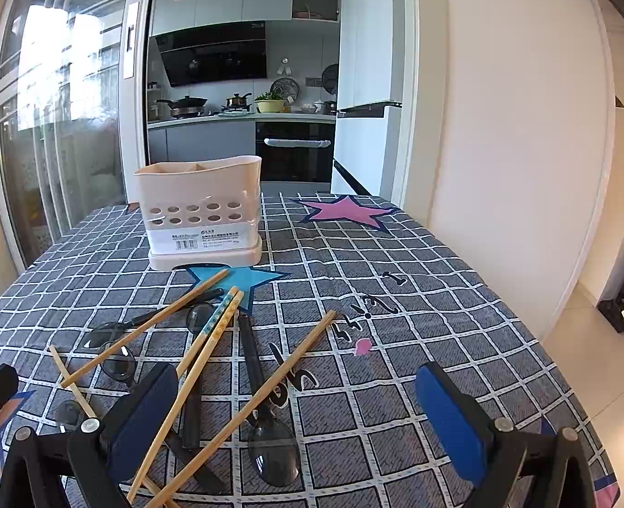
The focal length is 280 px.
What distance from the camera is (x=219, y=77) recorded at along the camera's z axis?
78.40 inches

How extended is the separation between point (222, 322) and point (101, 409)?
0.136 metres

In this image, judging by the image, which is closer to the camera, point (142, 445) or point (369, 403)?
point (142, 445)

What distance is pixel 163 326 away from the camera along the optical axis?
23.9 centimetres

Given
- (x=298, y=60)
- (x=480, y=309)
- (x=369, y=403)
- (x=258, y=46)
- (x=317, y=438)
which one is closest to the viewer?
(x=317, y=438)

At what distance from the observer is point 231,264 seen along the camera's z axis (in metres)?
0.344

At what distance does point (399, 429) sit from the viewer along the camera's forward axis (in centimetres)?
16.1

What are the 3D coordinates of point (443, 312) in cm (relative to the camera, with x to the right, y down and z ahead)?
(14.6, 6.1, 28.3)

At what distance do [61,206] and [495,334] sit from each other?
1.022 meters

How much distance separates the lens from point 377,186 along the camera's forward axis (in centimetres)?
75.9

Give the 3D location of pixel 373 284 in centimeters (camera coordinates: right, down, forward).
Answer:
(7.4, 3.5, 33.0)

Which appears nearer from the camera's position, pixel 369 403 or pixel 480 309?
pixel 369 403

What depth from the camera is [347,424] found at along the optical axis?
0.543 feet

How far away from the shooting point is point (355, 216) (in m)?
0.547

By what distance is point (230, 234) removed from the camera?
331mm

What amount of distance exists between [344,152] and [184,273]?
42.16 inches

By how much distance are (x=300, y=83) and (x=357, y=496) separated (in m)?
2.600

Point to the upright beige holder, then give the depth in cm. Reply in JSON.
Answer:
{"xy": [200, 210], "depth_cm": 30.8}
